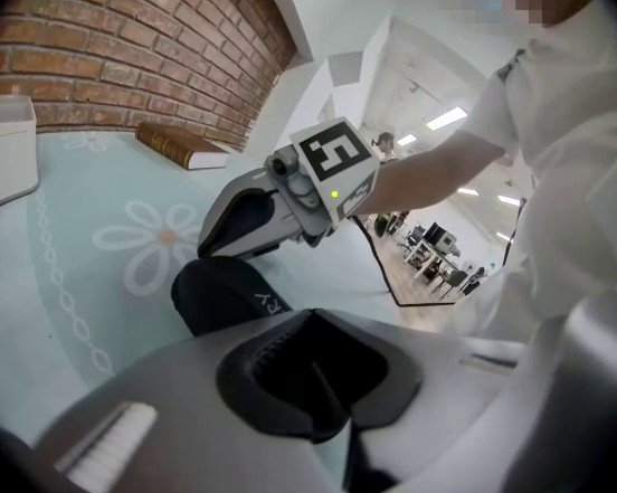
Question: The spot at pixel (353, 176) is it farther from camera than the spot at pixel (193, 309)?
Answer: yes

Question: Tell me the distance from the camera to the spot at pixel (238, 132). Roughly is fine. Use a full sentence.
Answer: Seen from the camera, the spot at pixel (238, 132) lies at a depth of 76 cm.

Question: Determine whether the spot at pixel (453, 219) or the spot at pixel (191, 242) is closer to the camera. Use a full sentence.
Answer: In the depth comparison of the spot at pixel (453, 219) and the spot at pixel (191, 242), the closer one is the spot at pixel (191, 242).

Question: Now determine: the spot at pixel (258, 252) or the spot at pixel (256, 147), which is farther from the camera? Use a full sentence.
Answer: Of the pair the spot at pixel (258, 252) and the spot at pixel (256, 147), the one farther out is the spot at pixel (256, 147).

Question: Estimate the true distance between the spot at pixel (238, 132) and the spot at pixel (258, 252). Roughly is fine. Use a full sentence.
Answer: The distance from the spot at pixel (238, 132) to the spot at pixel (258, 252) is 93 cm.

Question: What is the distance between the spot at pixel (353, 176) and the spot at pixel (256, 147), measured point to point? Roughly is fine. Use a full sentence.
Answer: Going straight from the spot at pixel (353, 176) to the spot at pixel (256, 147) covers 100 cm.

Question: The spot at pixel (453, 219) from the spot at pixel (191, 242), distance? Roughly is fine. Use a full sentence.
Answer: The 3D distance between the spot at pixel (453, 219) and the spot at pixel (191, 242) comes to 582 cm.

